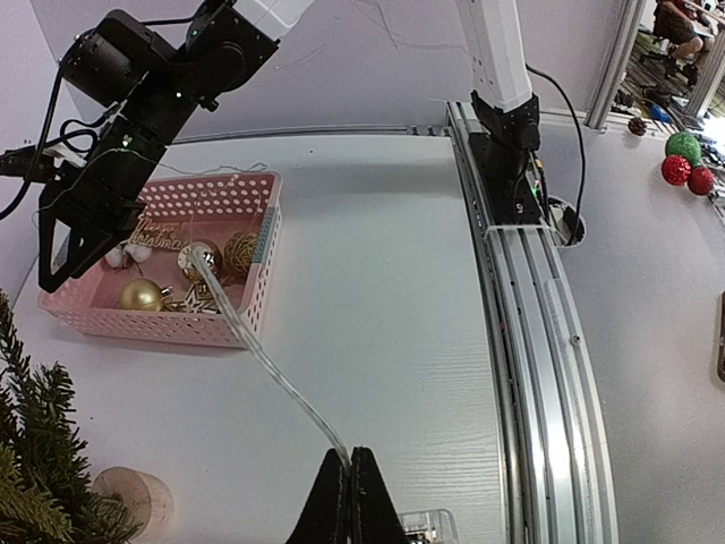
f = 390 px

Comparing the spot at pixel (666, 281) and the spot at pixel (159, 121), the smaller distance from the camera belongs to the spot at pixel (159, 121).
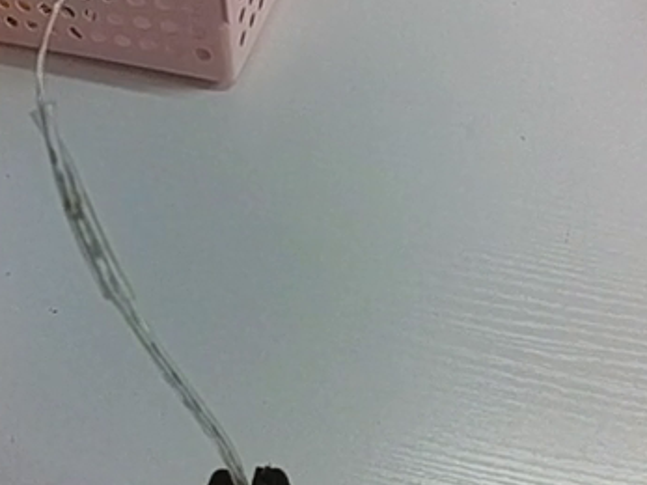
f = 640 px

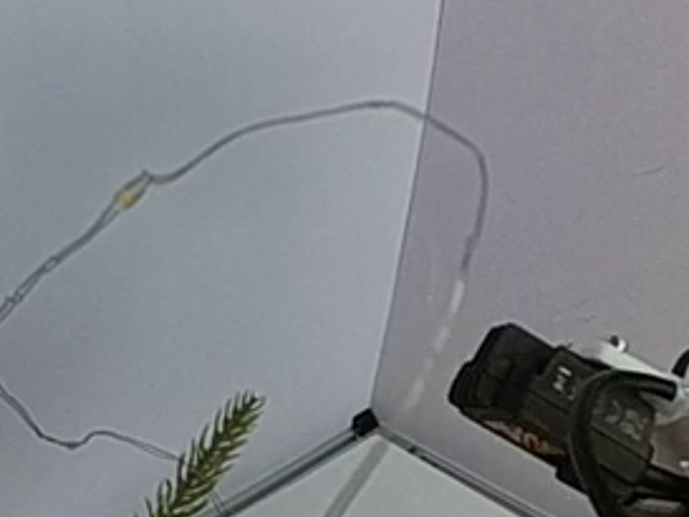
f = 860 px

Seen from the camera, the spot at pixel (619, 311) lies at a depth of 79.9 cm.
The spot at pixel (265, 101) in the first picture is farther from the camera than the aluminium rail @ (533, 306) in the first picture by 23.4 cm.
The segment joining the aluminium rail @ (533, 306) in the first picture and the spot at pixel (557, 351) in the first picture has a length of 6.0 cm.
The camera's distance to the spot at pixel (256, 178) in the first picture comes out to 46.9 cm.
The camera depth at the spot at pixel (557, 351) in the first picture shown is 38.0 cm.
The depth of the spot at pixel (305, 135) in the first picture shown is 67.2 cm.
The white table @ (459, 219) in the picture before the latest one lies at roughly 29.1 cm from the camera.
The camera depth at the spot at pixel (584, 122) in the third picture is 77.3 cm.
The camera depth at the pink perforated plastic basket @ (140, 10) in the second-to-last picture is 27.8 cm.
